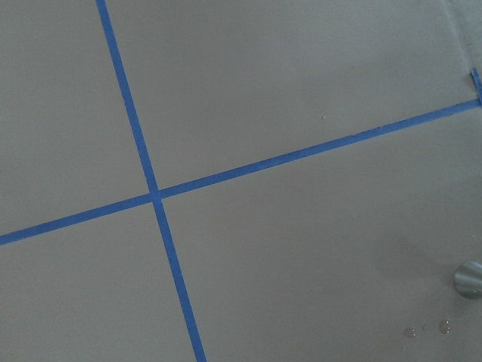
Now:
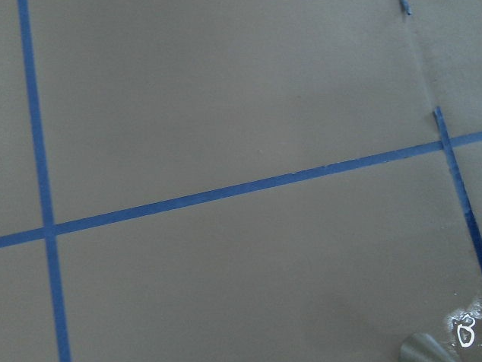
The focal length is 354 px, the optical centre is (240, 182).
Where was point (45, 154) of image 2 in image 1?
[143, 131]
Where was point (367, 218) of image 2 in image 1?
[419, 169]
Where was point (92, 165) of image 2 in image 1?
[183, 138]
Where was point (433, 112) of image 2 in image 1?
[470, 73]
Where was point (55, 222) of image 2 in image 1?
[158, 188]
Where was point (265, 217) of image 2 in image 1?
[333, 173]
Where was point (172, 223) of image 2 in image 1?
[255, 183]
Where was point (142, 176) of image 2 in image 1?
[226, 145]
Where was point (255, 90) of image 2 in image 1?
[315, 63]
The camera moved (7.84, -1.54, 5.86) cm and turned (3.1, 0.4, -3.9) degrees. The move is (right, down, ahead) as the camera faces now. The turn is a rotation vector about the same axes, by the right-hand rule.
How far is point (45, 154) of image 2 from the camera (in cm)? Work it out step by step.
In image 1: (143, 131)
Lens distortion: small
Without the rotation = (143, 131) rotated by (-3.1, -0.4, 3.9) degrees = (144, 144)
Shift in x = 144 - 45 = 99 px
Pixels from centre = 144 - 240 = -96 px
Depth = (focal length * move right - pixels from centre * move ahead) / shift = (354 * 7.84 - (-96) * 5.86) / 99 = (2775.36 - (-562.56)) / 99 = 3337.92 / 99 = 33.7 cm
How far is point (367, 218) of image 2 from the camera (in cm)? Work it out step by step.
In image 1: (419, 169)
Lens distortion: small
Without the rotation = (419, 169) rotated by (-3.1, -0.4, 3.9) degrees = (416, 200)
Shift in x = 416 - 367 = 49 px
Pixels from centre = 416 - 240 = 176 px
Depth = (focal length * move right - pixels from centre * move ahead) / shift = (354 * 7.84 - 176 * 5.86) / 49 = (2775.36 - 1031.36) / 49 = 1744 / 49 = 35.6 cm
